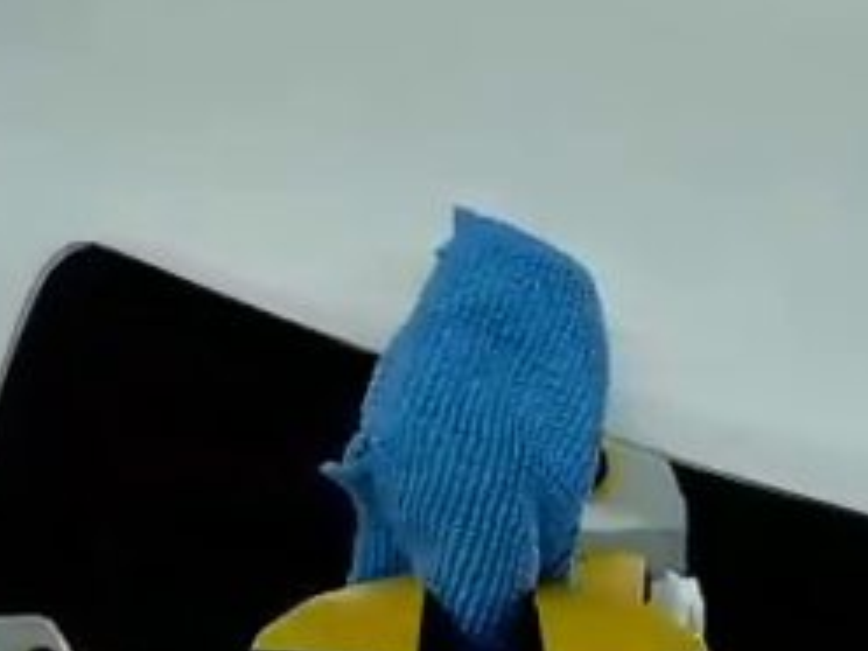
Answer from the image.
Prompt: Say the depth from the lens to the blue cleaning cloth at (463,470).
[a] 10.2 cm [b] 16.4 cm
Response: a

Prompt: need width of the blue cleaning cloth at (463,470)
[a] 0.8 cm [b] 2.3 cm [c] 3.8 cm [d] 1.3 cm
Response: c

